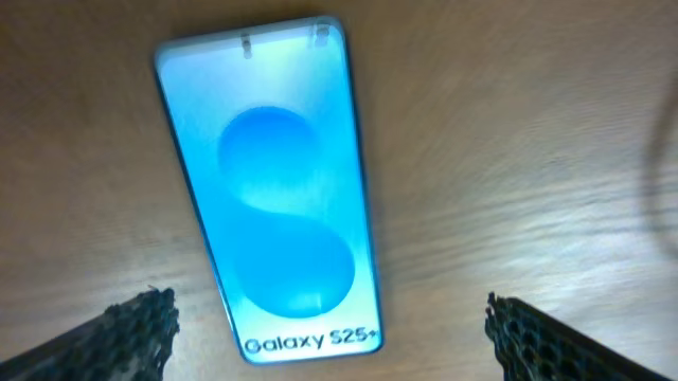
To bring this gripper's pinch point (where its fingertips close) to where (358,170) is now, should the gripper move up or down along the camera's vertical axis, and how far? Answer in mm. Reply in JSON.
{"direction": "up", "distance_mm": 43}

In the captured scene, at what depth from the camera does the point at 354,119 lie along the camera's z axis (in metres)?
0.14

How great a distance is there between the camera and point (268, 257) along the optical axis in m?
0.16

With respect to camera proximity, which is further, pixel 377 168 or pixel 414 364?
pixel 414 364

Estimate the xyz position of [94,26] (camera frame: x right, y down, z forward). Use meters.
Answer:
(-0.098, -0.066, 0.136)

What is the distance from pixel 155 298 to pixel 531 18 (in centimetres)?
16.7

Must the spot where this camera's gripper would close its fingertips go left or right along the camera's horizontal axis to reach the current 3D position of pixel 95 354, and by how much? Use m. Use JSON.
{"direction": "left", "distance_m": 0.047}

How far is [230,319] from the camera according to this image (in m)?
0.18

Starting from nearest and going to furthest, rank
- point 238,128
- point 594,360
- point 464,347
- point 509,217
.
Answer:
point 594,360
point 238,128
point 509,217
point 464,347

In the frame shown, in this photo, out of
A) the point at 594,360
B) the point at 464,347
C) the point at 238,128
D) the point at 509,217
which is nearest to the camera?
the point at 594,360

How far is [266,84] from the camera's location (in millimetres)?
135

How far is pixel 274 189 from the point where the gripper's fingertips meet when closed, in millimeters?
71

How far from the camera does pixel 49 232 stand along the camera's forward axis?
163 millimetres

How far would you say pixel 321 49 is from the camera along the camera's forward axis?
0.13m

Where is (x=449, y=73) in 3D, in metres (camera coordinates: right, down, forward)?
(0.046, -0.050, 0.145)

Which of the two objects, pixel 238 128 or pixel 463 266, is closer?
pixel 238 128

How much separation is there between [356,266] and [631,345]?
0.17 meters

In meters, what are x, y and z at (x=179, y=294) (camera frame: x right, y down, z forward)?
(-0.082, 0.053, 0.176)

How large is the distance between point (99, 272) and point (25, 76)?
0.09 m

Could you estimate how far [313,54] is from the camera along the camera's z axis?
0.13 metres

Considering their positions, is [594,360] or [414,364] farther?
[414,364]

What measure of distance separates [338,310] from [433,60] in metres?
0.13

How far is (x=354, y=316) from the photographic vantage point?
177 mm

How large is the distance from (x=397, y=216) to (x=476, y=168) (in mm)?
42

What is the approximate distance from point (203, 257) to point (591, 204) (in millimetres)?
192

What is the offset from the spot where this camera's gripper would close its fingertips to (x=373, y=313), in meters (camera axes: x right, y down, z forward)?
(0.018, 0.029, 0.081)

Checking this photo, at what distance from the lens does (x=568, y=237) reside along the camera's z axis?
0.562ft
